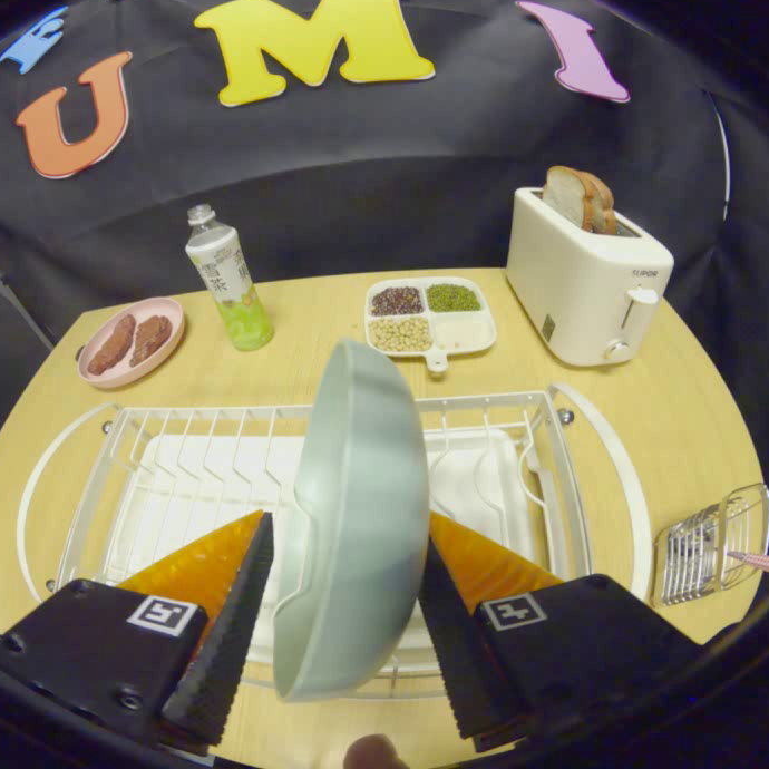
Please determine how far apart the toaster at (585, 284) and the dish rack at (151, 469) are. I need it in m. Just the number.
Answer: 0.506
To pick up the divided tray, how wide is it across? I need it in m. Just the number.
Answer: 0.179
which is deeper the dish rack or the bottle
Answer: bottle
